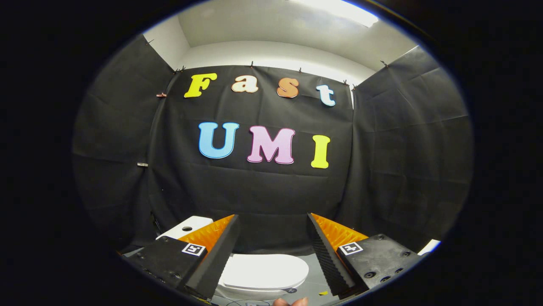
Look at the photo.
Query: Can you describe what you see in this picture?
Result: A round fisheye view shows two gripper jaws with orange parts above a white rounded object, with colourful letters spelling "Fast UMI" on black cloth behind.
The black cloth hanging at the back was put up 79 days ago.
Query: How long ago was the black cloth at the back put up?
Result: 79 days ago.
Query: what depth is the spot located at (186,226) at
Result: Around 46.3 cm.
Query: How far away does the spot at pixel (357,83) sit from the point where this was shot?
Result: Around 120.8 cm.
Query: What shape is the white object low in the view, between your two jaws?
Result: It has a rounded, oval shape.
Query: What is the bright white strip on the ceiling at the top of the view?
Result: A ceiling light.
